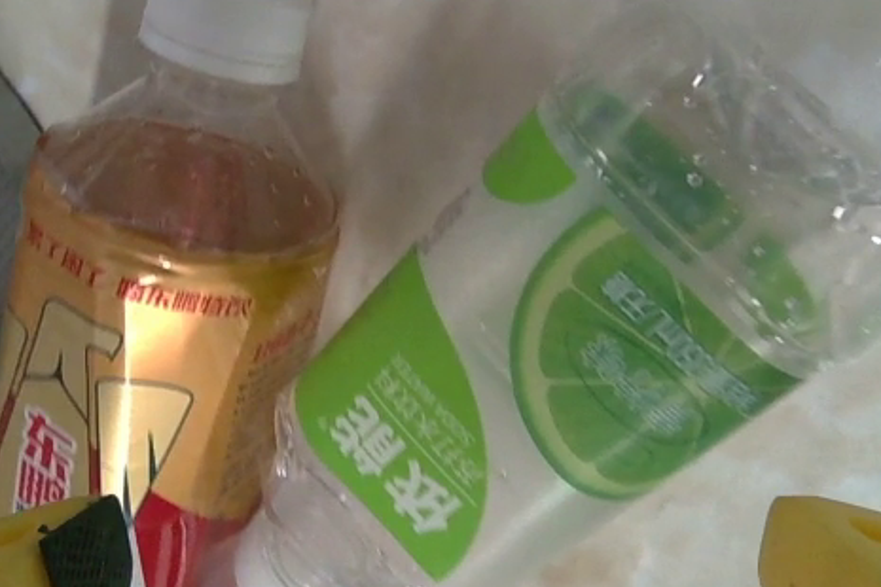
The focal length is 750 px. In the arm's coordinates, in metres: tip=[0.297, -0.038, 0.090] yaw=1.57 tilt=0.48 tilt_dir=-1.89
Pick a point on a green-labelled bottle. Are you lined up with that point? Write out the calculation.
Green-labelled bottle: at (592, 377)
Where the gripper would land: (516, 438)
Error right in the picture ≈ 0.011 m
Error up in the picture ≈ 0.013 m
Picture right, in the arm's axes = (cos(yaw), sin(yaw)) = (cos(1.57), sin(1.57)) = (0.001, 1.000)
Picture up, in the arm's axes = (-sin(yaw), cos(yaw)) = (-1.000, 0.001)
Move = error right · picture right + error up · picture up = 0.011 · (0.001, 1.000) + 0.013 · (-1.000, 0.001) = (-0.013, 0.011) m
New position = tip + move = (0.297, -0.038) + (-0.013, 0.011) = (0.284, -0.027) m
Distance to move = √((-0.013)² + 0.011²) = 0.017 m
Lined up (within 0.02 m)? 0.017 < 0.02, so yes
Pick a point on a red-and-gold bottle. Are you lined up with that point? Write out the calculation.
Red-and-gold bottle: at (156, 302)
Where the gripper would land: (516, 438)
Error right in the picture ≈ -0.068 m
Error up in the picture ≈ 0.013 m
Picture right, in the arm's axes = (cos(yaw), sin(yaw)) = (cos(1.57), sin(1.57)) = (0.001, 1.000)
Picture up, in the arm's axes = (-sin(yaw), cos(yaw)) = (-1.000, 0.001)
Move = error right · picture right + error up · picture up = -0.068 · (0.001, 1.000) + 0.013 · (-1.000, 0.001) = (-0.013, -0.068) m
New position = tip + move = (0.297, -0.038) + (-0.013, -0.068) = (0.284, -0.106) m
Distance to move = √((-0.013)² + (-0.068)²) = 0.069 m
Lined up (within 0.02 m)? 0.069 ≥ 0.02, so no
